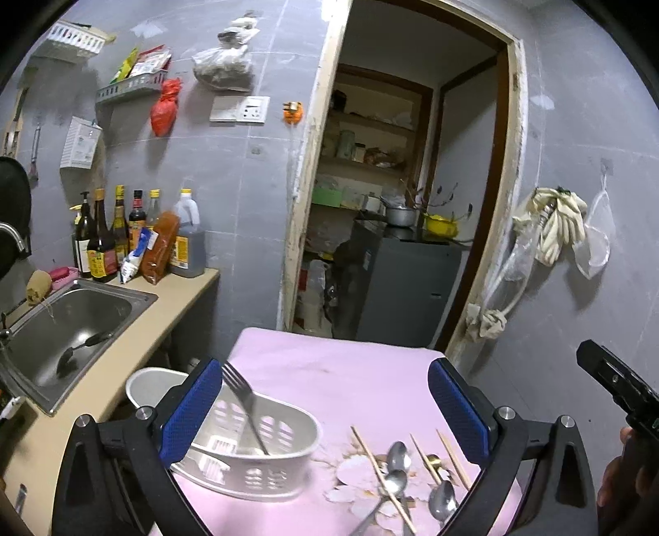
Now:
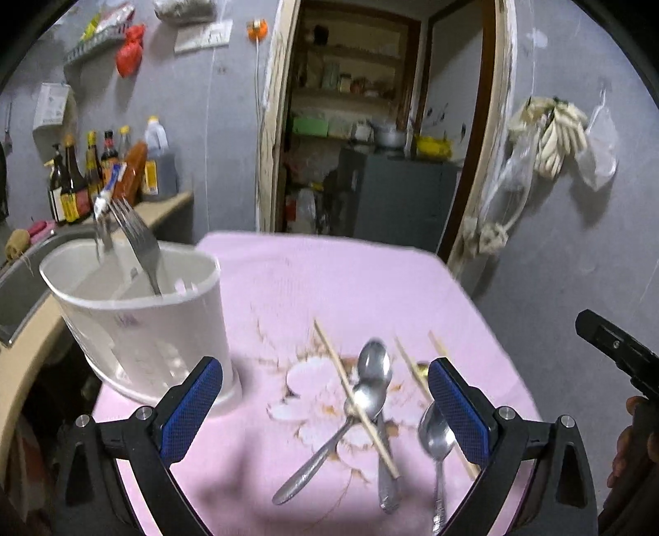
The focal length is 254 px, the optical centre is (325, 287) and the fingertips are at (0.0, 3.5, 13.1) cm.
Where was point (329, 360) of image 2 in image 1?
[366, 458]
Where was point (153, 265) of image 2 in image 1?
[250, 409]
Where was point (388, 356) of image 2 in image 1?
[407, 453]
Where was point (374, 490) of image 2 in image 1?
out of view
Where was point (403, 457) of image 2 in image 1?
[419, 520]
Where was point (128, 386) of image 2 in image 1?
[217, 484]
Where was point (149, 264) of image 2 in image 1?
[248, 407]
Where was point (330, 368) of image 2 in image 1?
[367, 464]
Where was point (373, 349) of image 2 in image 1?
[397, 449]
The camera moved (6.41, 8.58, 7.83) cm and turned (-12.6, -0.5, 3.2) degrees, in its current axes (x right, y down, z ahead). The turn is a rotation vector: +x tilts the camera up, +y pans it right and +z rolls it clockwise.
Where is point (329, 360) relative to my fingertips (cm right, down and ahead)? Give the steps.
Same point in image 1: (366, 458)
Lens distortion: too large to triangulate
Depth ≈ 24.2 cm
Right of the camera ≈ 0.3 cm
Down from the camera ≈ 7.2 cm
From the fingertips = (right, down, depth) - fingertips = (0.3, 7.2, 24.2) - (0.0, 3.5, 13.1) = (0.3, 3.7, 11.1) cm
Would closing now pinch that exact spot? no
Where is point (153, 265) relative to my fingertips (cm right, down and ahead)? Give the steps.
Same point in image 1: (250, 409)
Lens distortion: too large to triangulate
Depth ≈ 15.5 cm
Right of the camera ≈ -12.6 cm
Down from the camera ≈ -1.6 cm
From the fingertips = (right, down, depth) - fingertips = (-12.6, -1.6, 15.5) - (0.0, 3.5, 13.1) = (-12.6, -5.1, 2.4) cm
Would closing now pinch that exact spot? no
